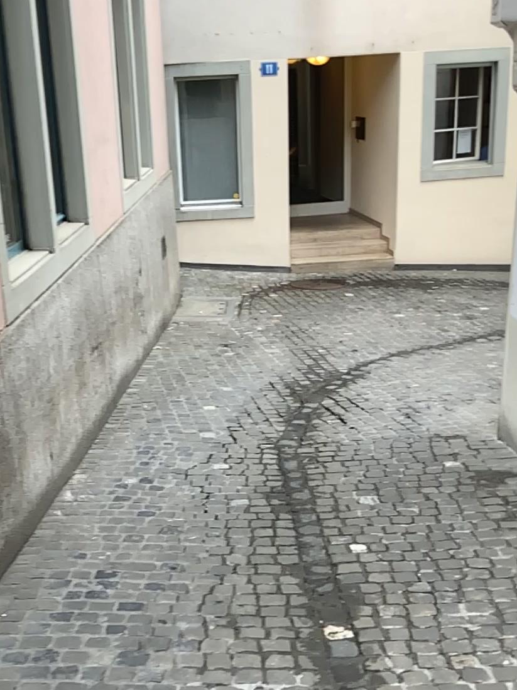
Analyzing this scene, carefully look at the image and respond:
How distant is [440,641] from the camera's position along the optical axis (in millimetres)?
3443

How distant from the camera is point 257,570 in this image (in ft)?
13.5

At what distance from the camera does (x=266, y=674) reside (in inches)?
128

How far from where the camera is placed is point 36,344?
481 cm

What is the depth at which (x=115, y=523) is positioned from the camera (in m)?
4.67

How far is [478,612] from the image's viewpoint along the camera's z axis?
12.0ft

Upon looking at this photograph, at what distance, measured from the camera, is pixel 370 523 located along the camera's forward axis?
459cm
